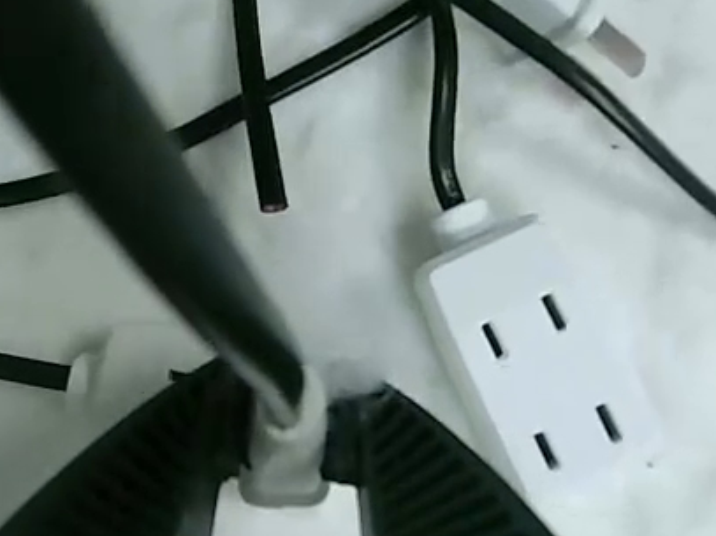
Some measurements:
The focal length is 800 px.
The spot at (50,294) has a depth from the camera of 17.7 centimetres.
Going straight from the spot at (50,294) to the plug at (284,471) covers 8.3 centimetres.
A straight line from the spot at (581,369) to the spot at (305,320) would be 5.8 centimetres long.
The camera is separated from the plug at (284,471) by 12.4 centimetres.
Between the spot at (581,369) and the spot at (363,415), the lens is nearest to the spot at (363,415).
